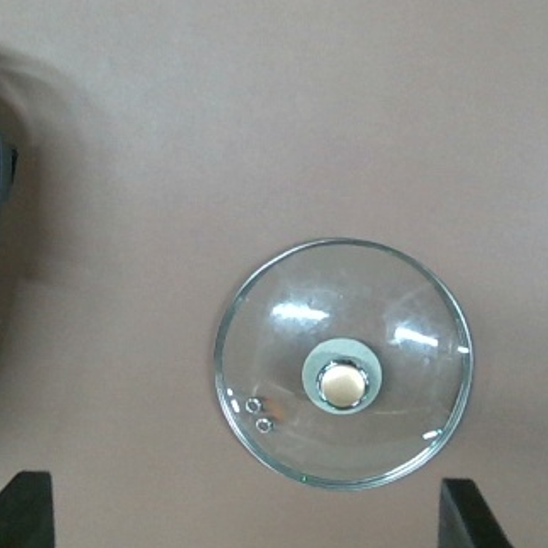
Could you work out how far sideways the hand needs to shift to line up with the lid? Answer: 5.6 cm to the right
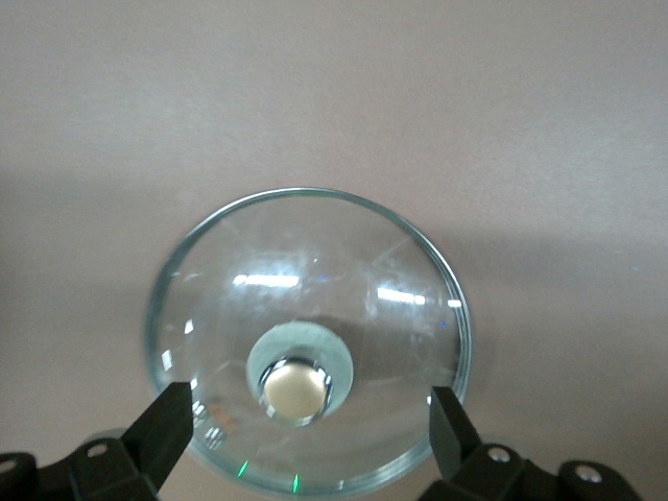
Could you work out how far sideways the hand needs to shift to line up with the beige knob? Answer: 1.5 cm to the left
